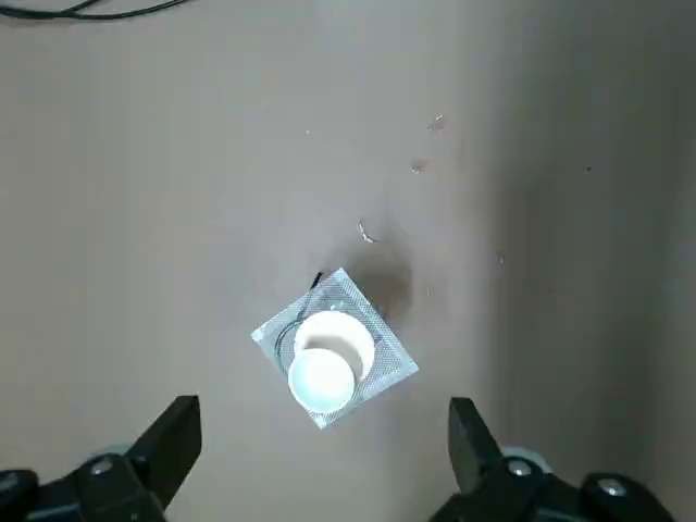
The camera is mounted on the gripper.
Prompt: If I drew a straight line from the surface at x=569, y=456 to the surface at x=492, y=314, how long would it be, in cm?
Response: Approximately 21.3 centimeters

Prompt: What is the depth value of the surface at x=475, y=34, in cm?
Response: Approximately 47.5 centimeters

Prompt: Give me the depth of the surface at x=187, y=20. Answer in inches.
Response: Approximately 20.7 inches

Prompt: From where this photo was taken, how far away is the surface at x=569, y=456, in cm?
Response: Approximately 53.9 centimeters

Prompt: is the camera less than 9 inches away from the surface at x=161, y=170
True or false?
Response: False

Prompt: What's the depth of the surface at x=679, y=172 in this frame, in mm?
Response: Approximately 463 millimeters

